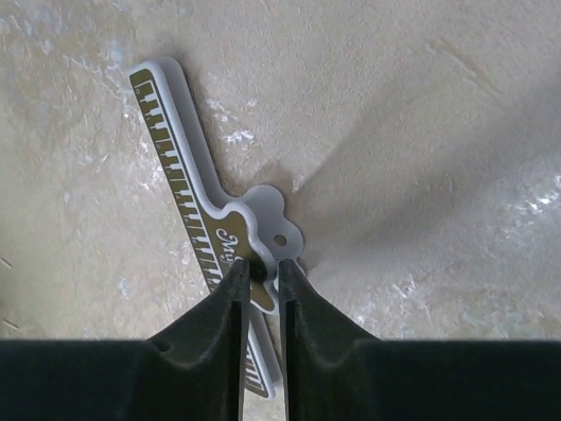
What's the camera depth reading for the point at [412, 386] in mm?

32 mm

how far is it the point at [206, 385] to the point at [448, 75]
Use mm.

112 mm

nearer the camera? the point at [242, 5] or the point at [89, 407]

The point at [89, 407]

